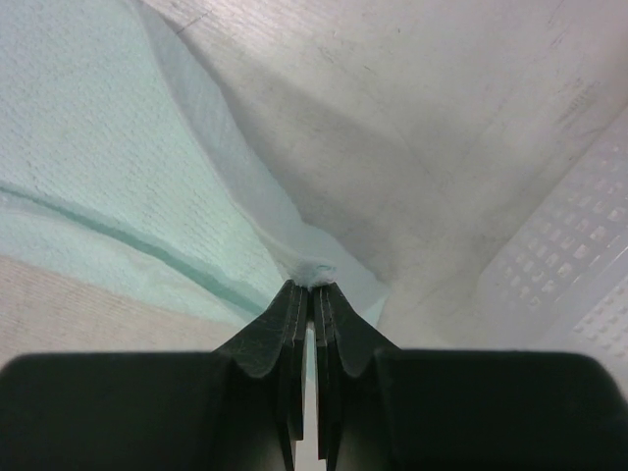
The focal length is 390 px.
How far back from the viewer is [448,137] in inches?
8.83

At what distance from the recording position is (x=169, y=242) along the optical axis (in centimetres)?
24.2

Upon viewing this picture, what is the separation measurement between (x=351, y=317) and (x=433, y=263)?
173 mm

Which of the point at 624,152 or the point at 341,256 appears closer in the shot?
the point at 624,152

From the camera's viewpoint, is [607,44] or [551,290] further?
[607,44]

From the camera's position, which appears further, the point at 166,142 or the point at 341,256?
the point at 341,256

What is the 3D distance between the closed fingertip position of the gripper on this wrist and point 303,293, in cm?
2.1

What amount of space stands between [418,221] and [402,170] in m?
0.036

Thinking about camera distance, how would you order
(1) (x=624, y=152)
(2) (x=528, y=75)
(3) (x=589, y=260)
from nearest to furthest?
1. (3) (x=589, y=260)
2. (1) (x=624, y=152)
3. (2) (x=528, y=75)

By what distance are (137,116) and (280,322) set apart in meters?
0.169

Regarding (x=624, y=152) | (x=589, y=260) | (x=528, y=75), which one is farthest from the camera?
(x=528, y=75)

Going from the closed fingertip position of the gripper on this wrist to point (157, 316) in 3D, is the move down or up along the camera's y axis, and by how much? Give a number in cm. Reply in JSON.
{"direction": "down", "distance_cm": 3.8}

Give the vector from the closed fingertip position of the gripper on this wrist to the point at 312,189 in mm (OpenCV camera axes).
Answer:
(3, -45, 84)

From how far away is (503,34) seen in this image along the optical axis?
0.665 feet

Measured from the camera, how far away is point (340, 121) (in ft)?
0.714

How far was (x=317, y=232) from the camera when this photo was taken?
244 mm

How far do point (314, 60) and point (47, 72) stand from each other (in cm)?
14.0

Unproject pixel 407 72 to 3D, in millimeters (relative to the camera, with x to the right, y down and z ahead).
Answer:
(52, -88, 209)

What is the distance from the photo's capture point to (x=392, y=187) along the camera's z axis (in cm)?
23.5

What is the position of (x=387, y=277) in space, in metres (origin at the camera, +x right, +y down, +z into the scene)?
(0.051, 0.029, 0.260)

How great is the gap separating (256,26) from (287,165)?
0.244 feet

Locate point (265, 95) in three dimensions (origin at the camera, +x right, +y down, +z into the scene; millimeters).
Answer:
(-25, -76, 210)

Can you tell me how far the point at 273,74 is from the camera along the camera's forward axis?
206mm

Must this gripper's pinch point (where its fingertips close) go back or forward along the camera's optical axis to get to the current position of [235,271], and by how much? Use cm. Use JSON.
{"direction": "forward", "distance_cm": 9.9}

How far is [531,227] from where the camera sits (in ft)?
0.751

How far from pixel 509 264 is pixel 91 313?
27.3 cm

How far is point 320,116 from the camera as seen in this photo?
0.216 metres
